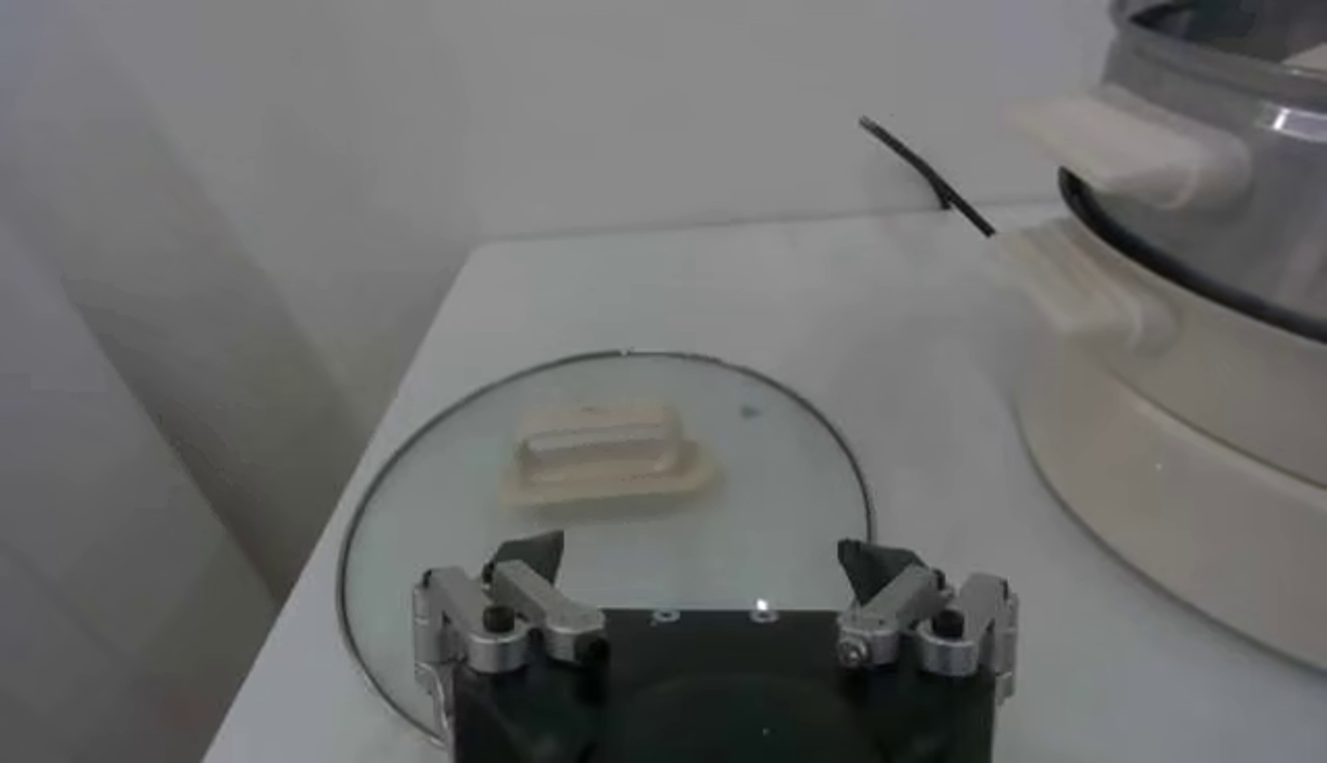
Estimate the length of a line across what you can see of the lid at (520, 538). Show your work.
Real size ≈ 28.8 cm
Endpoints: (338, 595), (841, 439)
Apparent size = √((841 - 338)² + (595 - 439)²) = 527 px
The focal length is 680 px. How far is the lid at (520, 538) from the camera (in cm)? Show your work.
Depth = focal length · real size / apparent size = 680 · 28.8 / 527 = 37.2 cm
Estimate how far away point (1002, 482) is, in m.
0.380
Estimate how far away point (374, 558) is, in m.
0.359
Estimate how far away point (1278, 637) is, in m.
0.284
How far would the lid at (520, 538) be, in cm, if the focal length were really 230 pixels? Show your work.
Depth = focal length · real size / apparent size = 230 · 28.8 / 527 = 12.6 cm
